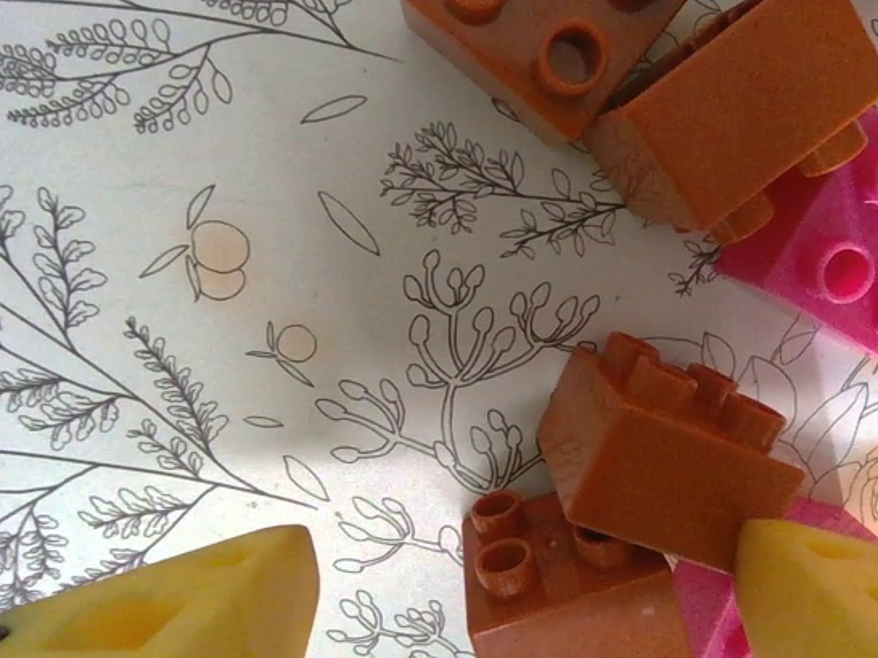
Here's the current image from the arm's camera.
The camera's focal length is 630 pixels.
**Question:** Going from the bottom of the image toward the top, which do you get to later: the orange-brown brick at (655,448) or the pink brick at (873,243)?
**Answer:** the pink brick

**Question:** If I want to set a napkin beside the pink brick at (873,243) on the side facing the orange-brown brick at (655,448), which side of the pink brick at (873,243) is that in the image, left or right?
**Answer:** left

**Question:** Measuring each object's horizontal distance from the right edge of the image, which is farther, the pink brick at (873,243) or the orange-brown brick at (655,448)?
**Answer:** the orange-brown brick

